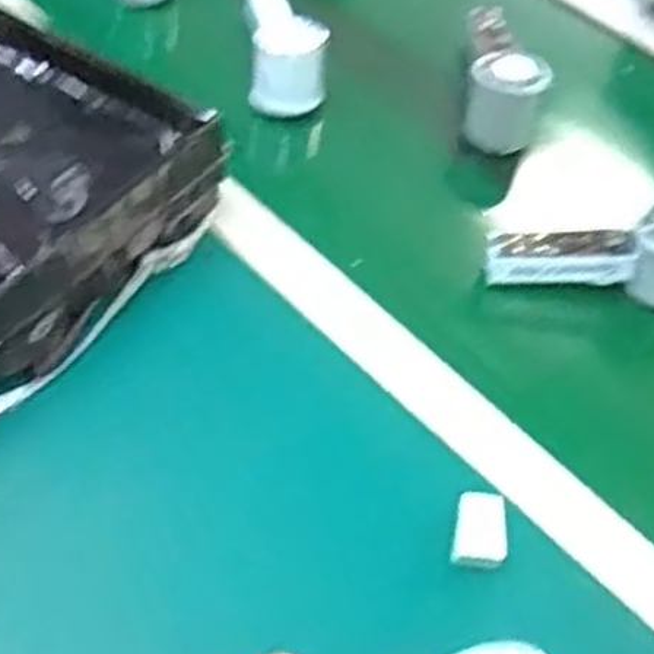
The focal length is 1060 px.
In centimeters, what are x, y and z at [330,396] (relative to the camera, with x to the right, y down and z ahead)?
(0.2, 4.4, 67.0)

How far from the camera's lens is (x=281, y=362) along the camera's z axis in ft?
2.229

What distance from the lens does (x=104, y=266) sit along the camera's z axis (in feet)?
2.245

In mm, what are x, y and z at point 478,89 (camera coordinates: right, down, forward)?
(117, -184, 825)

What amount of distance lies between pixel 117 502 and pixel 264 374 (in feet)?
0.400

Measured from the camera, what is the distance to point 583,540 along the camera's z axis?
65.7cm

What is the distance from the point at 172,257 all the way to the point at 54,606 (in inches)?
9.76

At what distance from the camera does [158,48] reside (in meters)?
0.963

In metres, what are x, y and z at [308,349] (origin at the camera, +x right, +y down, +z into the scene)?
(-0.012, 0.014, 0.682)

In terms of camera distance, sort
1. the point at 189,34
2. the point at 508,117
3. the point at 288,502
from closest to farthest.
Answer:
the point at 288,502, the point at 508,117, the point at 189,34

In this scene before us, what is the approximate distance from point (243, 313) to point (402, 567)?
0.633 feet

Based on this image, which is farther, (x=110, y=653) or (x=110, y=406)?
(x=110, y=406)

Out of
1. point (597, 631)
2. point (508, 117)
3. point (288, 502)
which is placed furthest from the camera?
point (508, 117)

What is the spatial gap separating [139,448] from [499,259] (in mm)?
282

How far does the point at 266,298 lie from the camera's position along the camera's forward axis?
0.699m

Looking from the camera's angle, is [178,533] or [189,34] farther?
[189,34]

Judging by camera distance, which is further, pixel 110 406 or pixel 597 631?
pixel 110 406

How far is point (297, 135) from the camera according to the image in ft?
2.903

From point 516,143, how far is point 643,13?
0.283 meters

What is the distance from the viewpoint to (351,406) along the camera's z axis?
0.666 m

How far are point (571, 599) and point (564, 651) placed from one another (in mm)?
30

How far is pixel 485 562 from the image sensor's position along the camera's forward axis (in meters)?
0.610

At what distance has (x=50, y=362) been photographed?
66.2cm
